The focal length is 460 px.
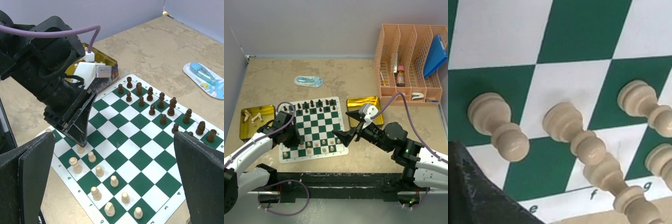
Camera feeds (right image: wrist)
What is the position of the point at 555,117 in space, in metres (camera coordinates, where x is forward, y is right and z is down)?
(0.198, -0.003, 0.002)

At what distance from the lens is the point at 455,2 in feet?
0.475

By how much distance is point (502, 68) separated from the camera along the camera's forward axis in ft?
0.562

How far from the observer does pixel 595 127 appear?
0.221 meters

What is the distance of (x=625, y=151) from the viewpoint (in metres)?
0.244

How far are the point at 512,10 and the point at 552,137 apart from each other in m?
0.065

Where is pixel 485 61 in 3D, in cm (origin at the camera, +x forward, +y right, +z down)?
(16.5, -2.7, -1.8)

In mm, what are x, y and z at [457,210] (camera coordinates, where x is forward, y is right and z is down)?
(95, -22, 21)

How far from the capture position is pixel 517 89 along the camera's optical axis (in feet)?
0.596

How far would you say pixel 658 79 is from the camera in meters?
0.225

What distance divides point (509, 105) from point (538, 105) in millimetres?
14

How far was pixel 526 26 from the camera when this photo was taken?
0.166 meters

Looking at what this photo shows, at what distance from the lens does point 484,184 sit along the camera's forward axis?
0.106 meters

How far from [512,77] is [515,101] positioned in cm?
1.2

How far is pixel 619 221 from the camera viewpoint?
0.933 ft
